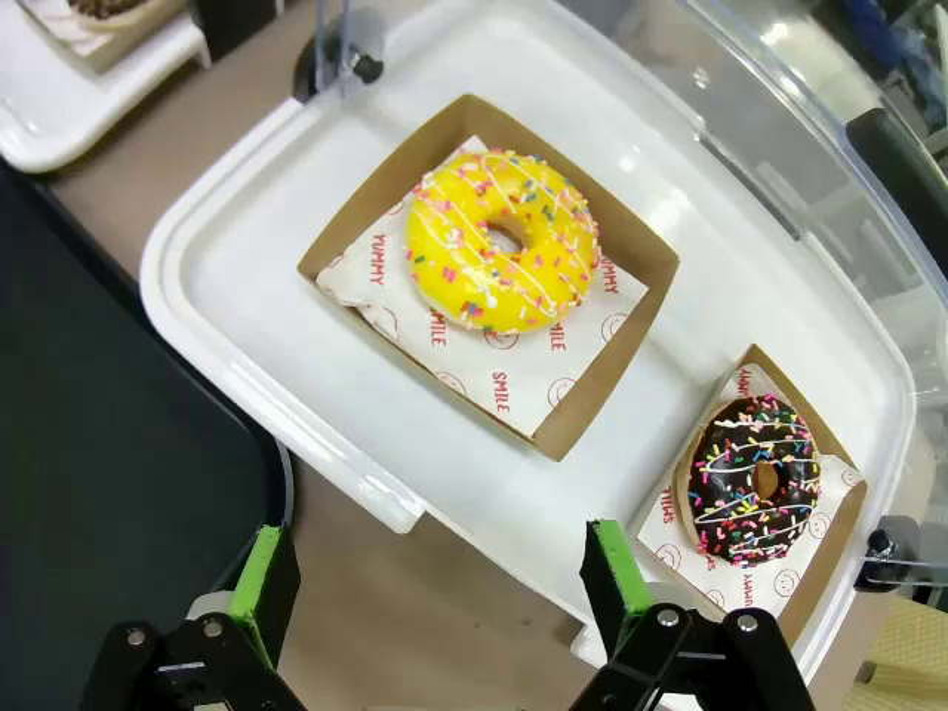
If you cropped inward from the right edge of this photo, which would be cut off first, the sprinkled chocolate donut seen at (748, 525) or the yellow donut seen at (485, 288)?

the sprinkled chocolate donut

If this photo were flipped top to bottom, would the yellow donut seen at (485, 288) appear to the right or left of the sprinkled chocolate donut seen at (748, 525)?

left

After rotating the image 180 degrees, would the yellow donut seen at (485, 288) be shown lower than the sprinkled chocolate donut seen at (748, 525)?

yes

